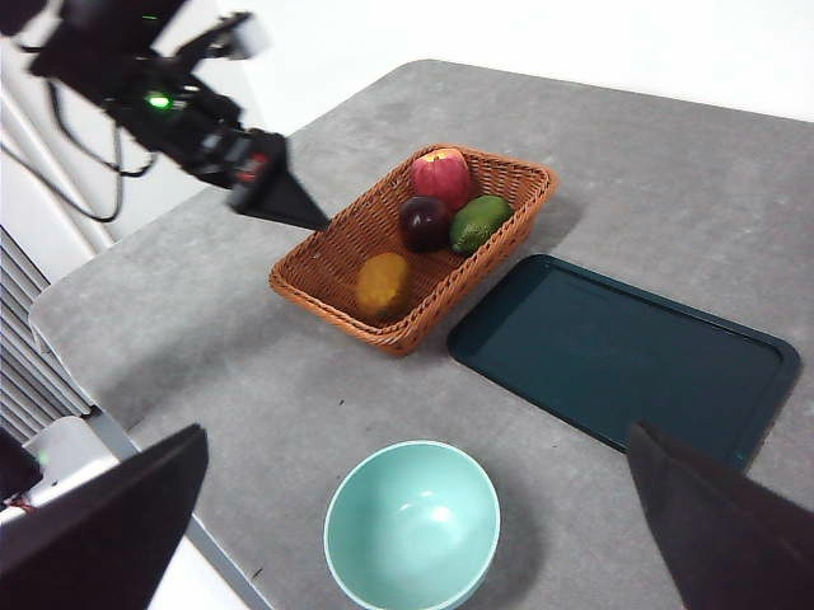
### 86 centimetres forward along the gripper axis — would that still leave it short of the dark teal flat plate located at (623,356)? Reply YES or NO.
NO

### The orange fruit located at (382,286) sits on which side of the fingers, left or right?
For alignment with the orange fruit located at (382,286), the direction of travel is left.

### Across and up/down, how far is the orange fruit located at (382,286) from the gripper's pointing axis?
The in-plane displacement from the gripper axis to the orange fruit located at (382,286) amounts to 3.4 centimetres to the left and 11.3 centimetres down.

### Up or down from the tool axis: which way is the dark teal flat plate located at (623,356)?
For pointing at the dark teal flat plate located at (623,356), the required vertical shift in the gripper's frame is down.

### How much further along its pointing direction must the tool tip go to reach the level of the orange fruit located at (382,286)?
Only counting the approach direction, the orange fruit located at (382,286) is forward of the fingertip plane by 41.7 centimetres.

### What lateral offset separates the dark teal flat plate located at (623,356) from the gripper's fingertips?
With respect to the gripper tips, the lateral displacement of the dark teal flat plate located at (623,356) is 18.2 centimetres to the right.

